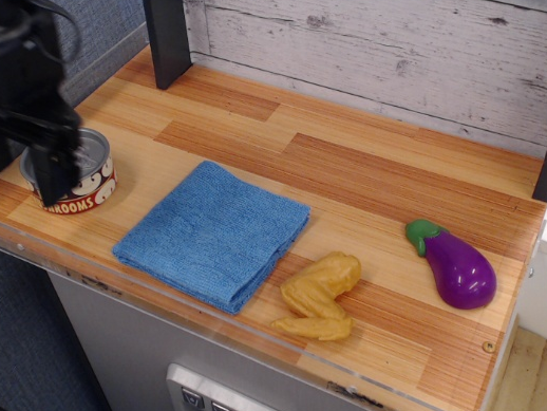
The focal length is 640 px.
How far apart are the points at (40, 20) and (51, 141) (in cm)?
6.5
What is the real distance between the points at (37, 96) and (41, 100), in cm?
0.5
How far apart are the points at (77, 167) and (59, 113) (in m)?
0.05
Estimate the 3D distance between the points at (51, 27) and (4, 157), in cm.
10.2
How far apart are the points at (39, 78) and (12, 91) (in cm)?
2.1
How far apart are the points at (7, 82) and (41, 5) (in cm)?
4.8
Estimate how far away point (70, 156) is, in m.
0.36
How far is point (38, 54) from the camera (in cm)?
35.4
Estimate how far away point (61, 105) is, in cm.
35.7
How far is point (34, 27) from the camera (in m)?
0.34
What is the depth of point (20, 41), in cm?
33.9
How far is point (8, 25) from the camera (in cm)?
32.7
